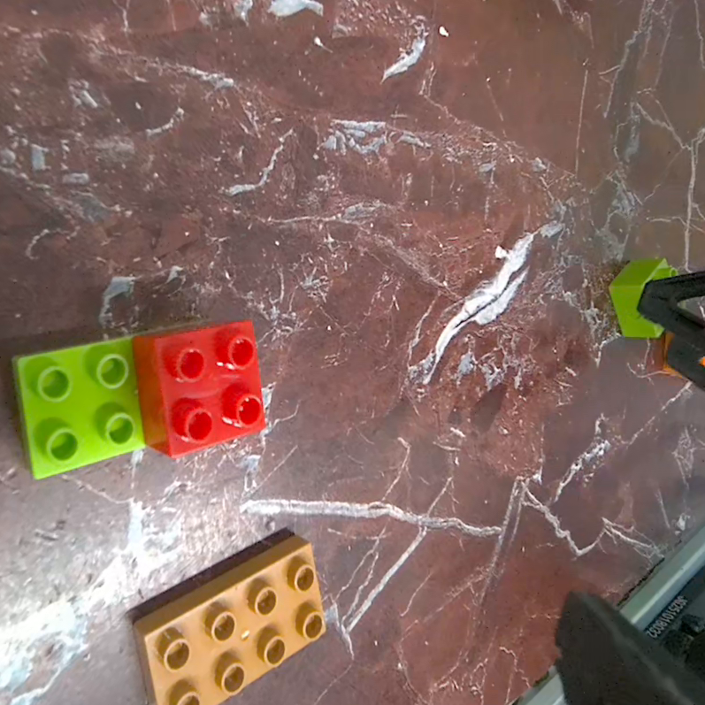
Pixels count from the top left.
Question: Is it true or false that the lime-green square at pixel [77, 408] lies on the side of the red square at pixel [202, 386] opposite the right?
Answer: true

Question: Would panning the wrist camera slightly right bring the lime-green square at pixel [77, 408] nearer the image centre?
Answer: no

